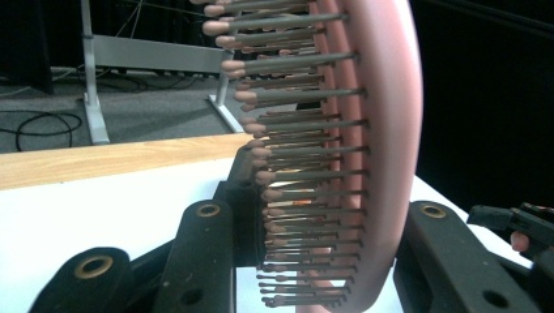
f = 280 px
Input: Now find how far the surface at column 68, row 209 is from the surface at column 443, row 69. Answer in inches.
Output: 49.2 inches
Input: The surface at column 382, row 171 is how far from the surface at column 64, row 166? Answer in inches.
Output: 17.6 inches
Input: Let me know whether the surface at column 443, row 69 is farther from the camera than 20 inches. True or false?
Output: True
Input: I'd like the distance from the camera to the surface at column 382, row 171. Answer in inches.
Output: 2.4 inches
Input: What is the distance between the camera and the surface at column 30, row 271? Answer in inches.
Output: 9.8 inches
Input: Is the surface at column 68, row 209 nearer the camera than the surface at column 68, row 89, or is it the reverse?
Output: The surface at column 68, row 209
